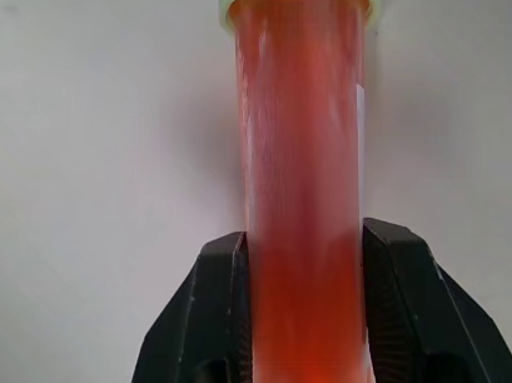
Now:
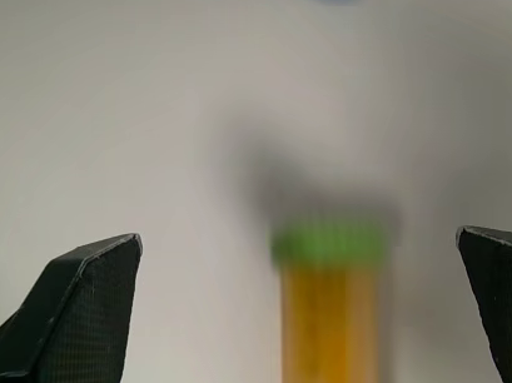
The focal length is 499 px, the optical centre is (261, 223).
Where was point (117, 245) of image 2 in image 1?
on the gripper
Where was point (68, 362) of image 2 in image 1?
on the gripper
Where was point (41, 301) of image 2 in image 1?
on the gripper
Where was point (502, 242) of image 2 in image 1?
on the gripper
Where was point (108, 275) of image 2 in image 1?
on the gripper
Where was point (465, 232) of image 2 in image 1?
on the gripper
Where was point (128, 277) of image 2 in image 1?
on the gripper
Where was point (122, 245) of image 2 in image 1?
on the gripper
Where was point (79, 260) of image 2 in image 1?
on the gripper
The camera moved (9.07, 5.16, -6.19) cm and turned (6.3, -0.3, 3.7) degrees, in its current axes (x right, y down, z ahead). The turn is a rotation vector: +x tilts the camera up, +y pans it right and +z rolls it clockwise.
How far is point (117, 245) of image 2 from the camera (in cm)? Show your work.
Match in image 1: it moves with the camera, so can't triangulate
Depth by eye ≈ 9.2 cm
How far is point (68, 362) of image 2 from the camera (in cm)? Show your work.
Match in image 1: it moves with the camera, so can't triangulate
Depth by eye ≈ 6.8 cm
